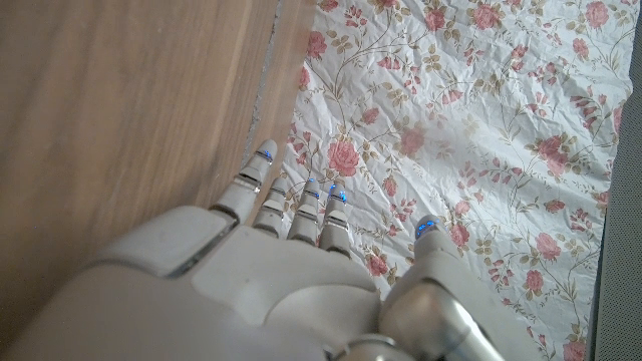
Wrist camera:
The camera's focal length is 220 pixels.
Can you tell how far the spot at x=279, y=144 is from the camera, in millimetres? No need to be exact.
Answer:
About 441 mm.
In this image, is the spot at x=173, y=183 over 80 mm away from the camera? True or false?
Answer:
True.
Say the depth of the spot at x=235, y=269. I need it in millimetres. No need to be exact.
Answer:
62 mm or so.
How far is the spot at x=223, y=111 from me, looking through this camera, in millimetres? No need to be exact.
Answer:
The camera is 187 mm from the spot at x=223, y=111.
Kindly provide the distance between the spot at x=316, y=70 and the spot at x=173, y=183. I need it in millimetres. No need to be exact.
Answer:
Best guess: 492 mm.
What is the true 3D distance from the spot at x=223, y=111 to the spot at x=235, y=269, in millimetres? No need to be exact.
Answer:
~160 mm
If you measured from the camera, would the spot at x=281, y=65 or the spot at x=316, y=70 be closer?
Answer:
The spot at x=281, y=65 is nearer the lens.
